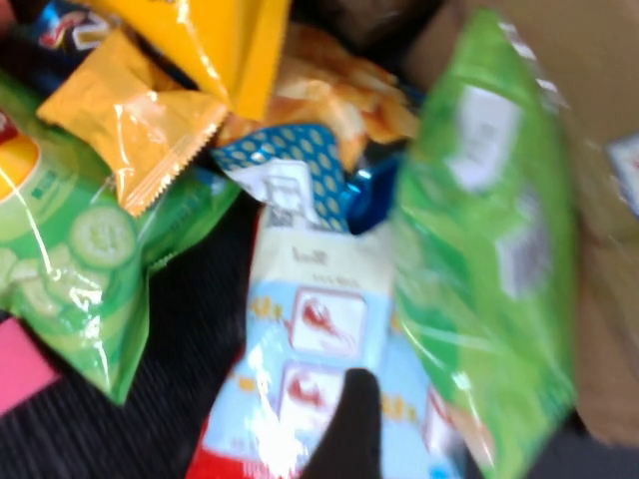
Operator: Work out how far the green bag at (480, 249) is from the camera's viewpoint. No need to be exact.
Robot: The depth is 25 cm.
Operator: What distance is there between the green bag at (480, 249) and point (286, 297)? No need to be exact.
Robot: About 10 cm apart.
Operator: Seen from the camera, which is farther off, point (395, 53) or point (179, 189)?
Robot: Point (395, 53).
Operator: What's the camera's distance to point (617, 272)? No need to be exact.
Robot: It's roughly 29 cm from the lens.
